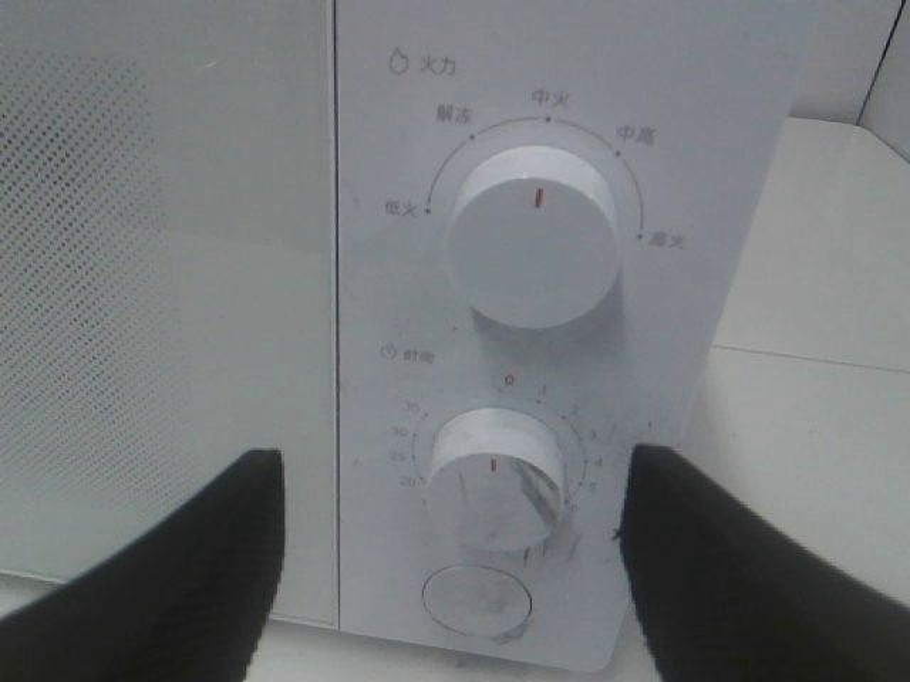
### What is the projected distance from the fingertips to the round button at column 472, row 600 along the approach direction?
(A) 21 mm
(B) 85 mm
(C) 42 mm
(B)

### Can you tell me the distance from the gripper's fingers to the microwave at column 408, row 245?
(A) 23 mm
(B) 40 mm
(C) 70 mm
(C)

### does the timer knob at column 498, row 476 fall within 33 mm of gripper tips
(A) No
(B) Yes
(A)

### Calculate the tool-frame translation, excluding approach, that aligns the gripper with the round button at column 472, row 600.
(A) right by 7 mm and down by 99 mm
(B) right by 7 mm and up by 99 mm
(A)

